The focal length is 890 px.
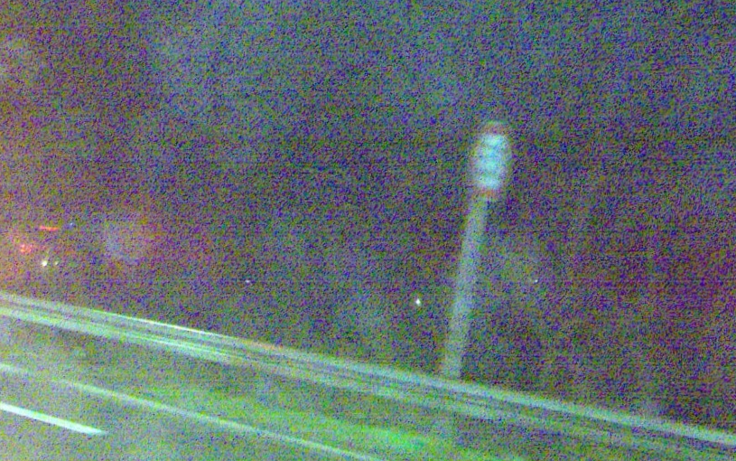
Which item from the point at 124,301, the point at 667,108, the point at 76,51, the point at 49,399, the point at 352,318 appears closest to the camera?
the point at 49,399

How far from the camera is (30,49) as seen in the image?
62.8 feet

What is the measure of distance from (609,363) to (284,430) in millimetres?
5283

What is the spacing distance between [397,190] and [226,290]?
15.1 feet

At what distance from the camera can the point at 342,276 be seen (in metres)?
16.5

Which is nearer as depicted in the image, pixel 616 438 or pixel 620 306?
pixel 616 438

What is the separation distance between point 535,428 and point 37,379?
5.56m

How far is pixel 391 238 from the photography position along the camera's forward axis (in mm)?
14900

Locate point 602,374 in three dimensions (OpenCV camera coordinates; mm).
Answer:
(3130, 1884, 12409)

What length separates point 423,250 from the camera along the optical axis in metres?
15.5

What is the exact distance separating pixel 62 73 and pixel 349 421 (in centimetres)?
1372

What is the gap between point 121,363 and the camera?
36.4 feet

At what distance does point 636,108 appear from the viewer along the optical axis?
12529mm

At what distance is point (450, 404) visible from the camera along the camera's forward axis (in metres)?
8.46

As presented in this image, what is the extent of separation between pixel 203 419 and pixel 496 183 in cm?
371

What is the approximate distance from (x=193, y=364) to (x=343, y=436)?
141 inches

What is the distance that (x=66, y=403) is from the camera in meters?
8.58

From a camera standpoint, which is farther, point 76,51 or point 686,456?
point 76,51

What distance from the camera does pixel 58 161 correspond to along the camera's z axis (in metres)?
20.0

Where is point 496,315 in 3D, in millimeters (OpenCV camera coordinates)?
(2008, 1323, 14519)

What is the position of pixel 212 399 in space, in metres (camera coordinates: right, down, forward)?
(-1.67, 1.76, 9.42)

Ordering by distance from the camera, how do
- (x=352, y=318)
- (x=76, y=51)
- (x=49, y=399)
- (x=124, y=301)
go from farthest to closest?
(x=124, y=301) > (x=76, y=51) > (x=352, y=318) > (x=49, y=399)

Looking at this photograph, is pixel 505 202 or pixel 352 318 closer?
pixel 505 202
